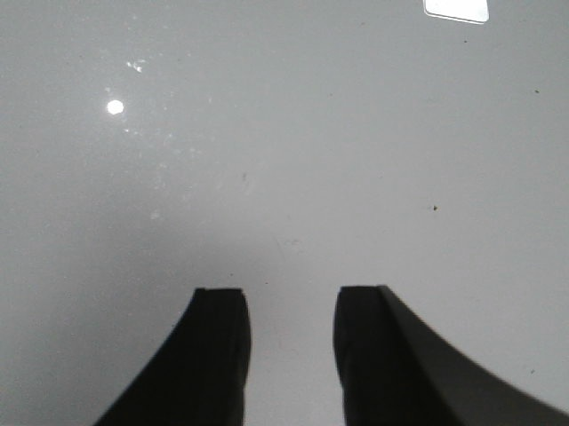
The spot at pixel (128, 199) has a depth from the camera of 31.2 centimetres.
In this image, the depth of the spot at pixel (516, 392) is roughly 7.0 centimetres.
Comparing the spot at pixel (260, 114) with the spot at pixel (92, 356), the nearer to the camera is the spot at pixel (92, 356).
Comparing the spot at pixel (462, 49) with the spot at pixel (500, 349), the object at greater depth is the spot at pixel (462, 49).
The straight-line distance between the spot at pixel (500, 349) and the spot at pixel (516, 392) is 28.0 centimetres.
